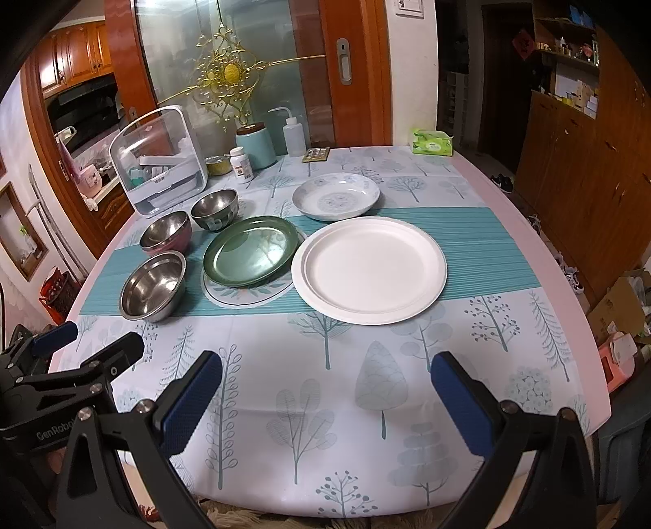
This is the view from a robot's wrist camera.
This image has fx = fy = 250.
Prompt: Quick one: depth of the surface at x=146, y=328?
Response: 0.343 meters, roughly.

Prompt: Give an estimate of the distance between the surface at x=495, y=272 and the surface at x=375, y=406.
Response: Close to 0.288 meters.

Prompt: If you measured from the camera, would the surface at x=152, y=138 or the surface at x=243, y=485 be closer?
Response: That's the surface at x=243, y=485.

Prompt: Determine whether the surface at x=505, y=388 is positioned farther from the camera than the surface at x=495, y=272. Yes or no?
Response: no

Prompt: Please determine how far apart the surface at x=505, y=388 and the surface at x=152, y=138 are.
Response: 0.927 meters or so.

Prompt: Give the depth of the surface at x=375, y=406 relative to the camera.
Response: Somewhere near 0.244 meters.

